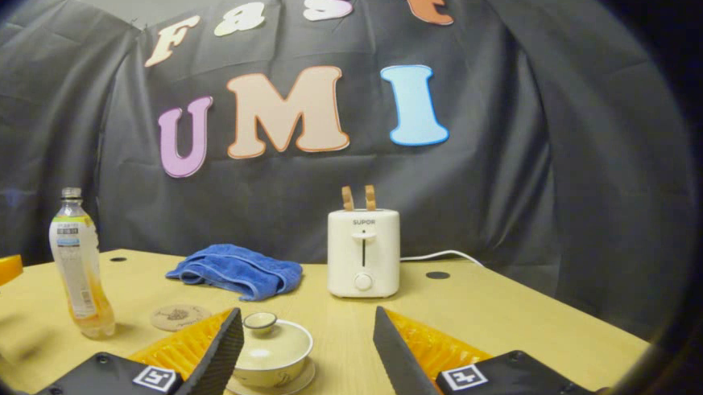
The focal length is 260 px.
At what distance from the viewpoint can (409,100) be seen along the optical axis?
29.41 inches

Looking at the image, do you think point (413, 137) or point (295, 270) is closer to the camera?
point (295, 270)

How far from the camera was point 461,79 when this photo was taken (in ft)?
2.39

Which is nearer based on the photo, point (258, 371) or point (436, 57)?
point (258, 371)

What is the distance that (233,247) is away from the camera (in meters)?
0.54

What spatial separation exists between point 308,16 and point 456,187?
0.89 m

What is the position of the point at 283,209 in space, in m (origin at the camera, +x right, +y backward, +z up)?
(-0.209, -0.775, -0.042)

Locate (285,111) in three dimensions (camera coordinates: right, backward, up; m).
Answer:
(-0.199, -0.748, 0.311)

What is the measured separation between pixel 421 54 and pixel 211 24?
0.92 meters

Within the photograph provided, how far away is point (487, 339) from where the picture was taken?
0.828ft

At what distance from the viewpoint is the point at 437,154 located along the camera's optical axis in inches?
29.15

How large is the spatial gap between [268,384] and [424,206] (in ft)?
2.18

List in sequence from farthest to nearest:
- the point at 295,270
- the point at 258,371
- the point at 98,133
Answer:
1. the point at 98,133
2. the point at 295,270
3. the point at 258,371

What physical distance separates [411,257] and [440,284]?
0.23 meters

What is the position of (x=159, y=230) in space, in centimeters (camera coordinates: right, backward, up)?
(-72.8, -77.1, -13.9)

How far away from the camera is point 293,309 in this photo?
0.38 meters

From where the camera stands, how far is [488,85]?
71.2 cm

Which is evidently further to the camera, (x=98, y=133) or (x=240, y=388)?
(x=98, y=133)

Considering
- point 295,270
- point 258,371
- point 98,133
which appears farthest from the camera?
point 98,133

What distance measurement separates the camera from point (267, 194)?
773mm

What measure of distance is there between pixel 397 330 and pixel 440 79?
857 millimetres

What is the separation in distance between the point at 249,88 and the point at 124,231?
79.1cm

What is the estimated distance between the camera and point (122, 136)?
2.406 ft
